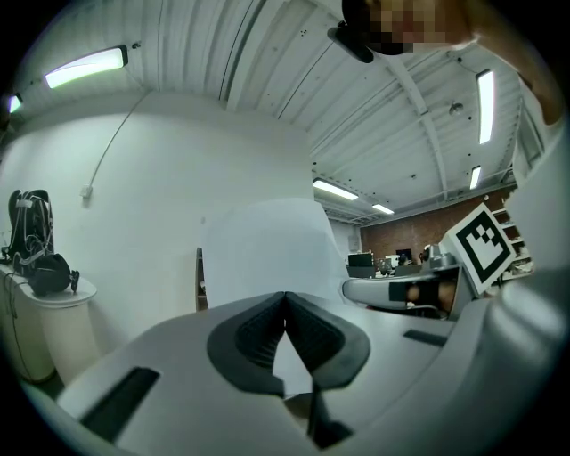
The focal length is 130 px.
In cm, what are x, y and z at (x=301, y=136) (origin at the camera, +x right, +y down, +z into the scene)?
(21.0, -117.1, 153.0)

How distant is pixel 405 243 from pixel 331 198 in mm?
3274

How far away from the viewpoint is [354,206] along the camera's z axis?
3.997 metres

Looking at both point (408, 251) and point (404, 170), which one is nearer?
point (404, 170)

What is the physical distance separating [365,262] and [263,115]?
3.201 metres

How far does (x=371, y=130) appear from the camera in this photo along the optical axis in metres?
1.453

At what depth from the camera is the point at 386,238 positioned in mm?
4372

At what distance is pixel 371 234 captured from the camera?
4.821 meters

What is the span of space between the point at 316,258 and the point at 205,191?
1.002 meters

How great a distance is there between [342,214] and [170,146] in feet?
14.936

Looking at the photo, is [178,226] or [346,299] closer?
[346,299]

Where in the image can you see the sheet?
(266, 253)

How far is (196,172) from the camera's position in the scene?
2.862 feet

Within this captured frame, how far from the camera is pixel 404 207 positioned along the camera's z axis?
3.799m

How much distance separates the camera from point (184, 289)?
70.6 cm

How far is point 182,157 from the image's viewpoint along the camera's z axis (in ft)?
2.723

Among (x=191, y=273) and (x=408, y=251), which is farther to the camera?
(x=408, y=251)

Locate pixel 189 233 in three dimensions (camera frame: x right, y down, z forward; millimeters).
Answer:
(-641, 42, 789)
